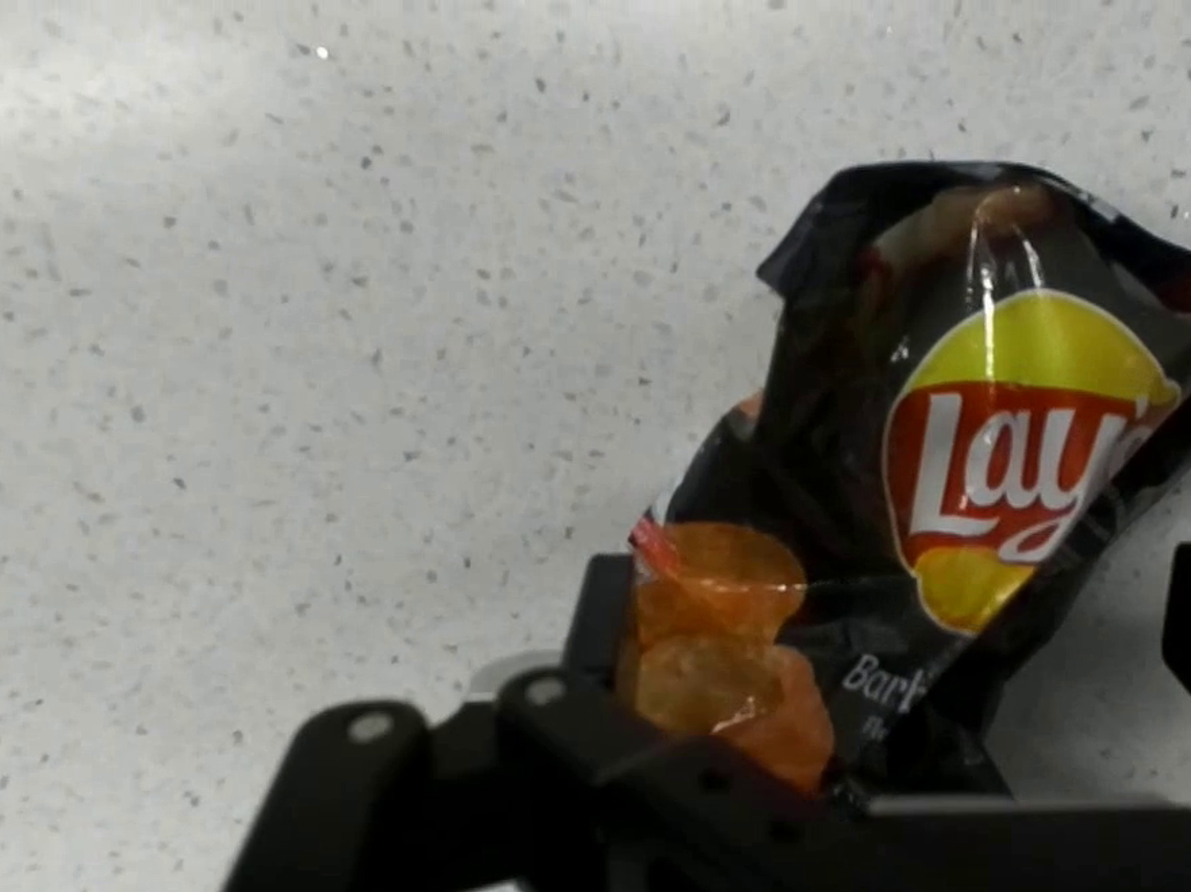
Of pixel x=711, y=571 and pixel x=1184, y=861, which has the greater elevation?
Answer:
pixel x=1184, y=861
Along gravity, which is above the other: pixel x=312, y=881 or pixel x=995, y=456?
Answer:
pixel x=312, y=881
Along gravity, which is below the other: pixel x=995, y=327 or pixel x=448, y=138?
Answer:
pixel x=448, y=138
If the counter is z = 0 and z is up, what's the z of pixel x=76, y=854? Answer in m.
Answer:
around 0.00 m
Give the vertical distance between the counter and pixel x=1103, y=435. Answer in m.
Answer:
around 0.05 m
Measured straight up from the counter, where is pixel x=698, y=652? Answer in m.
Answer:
around 0.03 m
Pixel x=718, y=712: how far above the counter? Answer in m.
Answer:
around 0.04 m
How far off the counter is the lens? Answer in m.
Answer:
around 0.21 m
